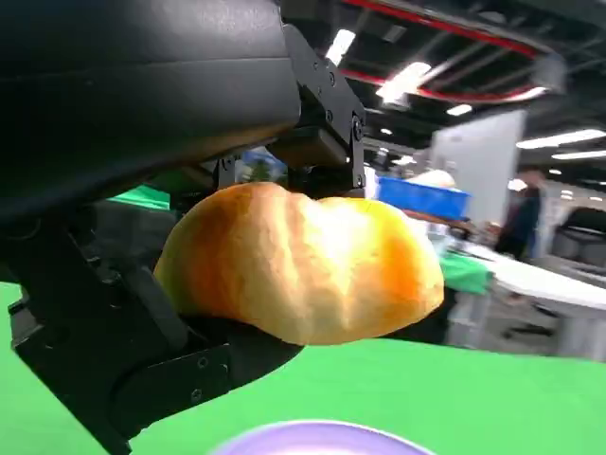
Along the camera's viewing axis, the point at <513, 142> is 1188 mm out.
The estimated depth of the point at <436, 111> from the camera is 4827 mm.
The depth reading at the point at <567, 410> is 396 mm.
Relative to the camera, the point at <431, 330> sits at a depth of 857 mm.
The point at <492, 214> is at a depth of 1259 mm.
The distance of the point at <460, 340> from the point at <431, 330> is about 79 mm.
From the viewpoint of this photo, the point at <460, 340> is 868 mm away.
